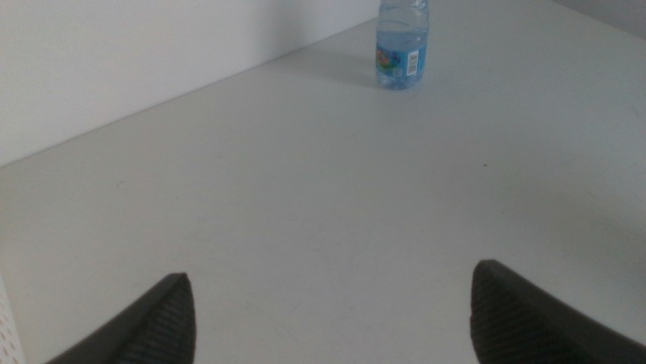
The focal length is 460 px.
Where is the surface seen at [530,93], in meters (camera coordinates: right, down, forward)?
(0.266, -0.113, 0.590)

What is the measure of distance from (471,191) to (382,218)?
10.2 cm

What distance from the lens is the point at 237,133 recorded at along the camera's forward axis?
58.2 centimetres

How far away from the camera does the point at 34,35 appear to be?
1.615ft

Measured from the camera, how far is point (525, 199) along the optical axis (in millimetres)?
473

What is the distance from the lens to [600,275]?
40.8 centimetres

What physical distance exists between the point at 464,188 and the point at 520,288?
406 mm

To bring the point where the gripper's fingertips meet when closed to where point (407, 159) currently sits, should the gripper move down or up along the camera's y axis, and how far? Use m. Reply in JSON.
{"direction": "up", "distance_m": 0.057}

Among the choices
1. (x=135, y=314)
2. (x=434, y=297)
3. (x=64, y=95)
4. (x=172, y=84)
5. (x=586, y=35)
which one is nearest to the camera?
(x=135, y=314)

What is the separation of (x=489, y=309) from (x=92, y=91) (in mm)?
578

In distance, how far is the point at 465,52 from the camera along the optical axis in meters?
0.666

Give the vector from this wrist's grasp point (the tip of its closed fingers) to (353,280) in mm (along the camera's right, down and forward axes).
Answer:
(24, 61, 304)

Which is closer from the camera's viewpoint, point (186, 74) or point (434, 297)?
point (434, 297)

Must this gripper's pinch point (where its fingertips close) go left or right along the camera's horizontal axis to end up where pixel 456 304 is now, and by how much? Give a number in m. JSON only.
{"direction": "right", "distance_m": 0.112}

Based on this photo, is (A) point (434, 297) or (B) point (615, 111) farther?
(B) point (615, 111)

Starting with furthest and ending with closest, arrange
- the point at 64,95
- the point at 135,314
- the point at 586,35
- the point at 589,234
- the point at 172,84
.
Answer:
the point at 586,35, the point at 172,84, the point at 64,95, the point at 589,234, the point at 135,314

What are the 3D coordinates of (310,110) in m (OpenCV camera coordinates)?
(-0.017, -0.093, 0.602)

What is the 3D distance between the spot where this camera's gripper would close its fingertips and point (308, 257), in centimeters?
32.9

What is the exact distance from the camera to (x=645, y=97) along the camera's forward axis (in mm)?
566

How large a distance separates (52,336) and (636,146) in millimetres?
626

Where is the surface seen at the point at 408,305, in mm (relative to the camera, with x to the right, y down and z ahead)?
(75, 109, 402)

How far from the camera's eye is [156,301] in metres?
0.097

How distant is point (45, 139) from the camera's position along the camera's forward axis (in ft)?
1.876

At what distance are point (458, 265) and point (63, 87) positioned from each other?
1.600 feet

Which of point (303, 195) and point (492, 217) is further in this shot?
point (303, 195)

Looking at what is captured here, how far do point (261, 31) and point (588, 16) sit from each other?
0.500m

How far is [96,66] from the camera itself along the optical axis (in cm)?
54.9
